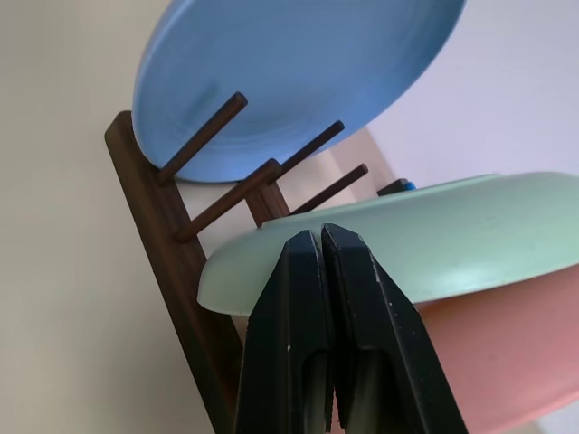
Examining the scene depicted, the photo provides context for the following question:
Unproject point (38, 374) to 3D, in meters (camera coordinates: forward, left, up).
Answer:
(0.143, 0.100, -0.064)

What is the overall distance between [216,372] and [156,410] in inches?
1.27

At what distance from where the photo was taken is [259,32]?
173mm

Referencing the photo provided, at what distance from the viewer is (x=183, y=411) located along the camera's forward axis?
0.17 meters

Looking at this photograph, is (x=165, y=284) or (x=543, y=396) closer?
(x=543, y=396)

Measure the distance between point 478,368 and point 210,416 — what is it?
141 millimetres

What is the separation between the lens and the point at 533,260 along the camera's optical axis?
0.296 feet

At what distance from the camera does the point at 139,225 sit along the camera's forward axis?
205 mm

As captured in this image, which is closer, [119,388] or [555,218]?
[555,218]

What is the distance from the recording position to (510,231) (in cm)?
9.4

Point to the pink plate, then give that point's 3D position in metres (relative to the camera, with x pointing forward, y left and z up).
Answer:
(493, 353), at (0.095, -0.056, -0.037)

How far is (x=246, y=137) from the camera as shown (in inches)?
9.98

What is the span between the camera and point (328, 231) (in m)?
0.09

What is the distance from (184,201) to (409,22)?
0.18 m

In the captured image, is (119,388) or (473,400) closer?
(473,400)

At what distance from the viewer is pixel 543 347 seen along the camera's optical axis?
0.09 meters

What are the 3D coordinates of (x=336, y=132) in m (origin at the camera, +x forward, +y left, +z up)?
(0.263, -0.038, 0.062)
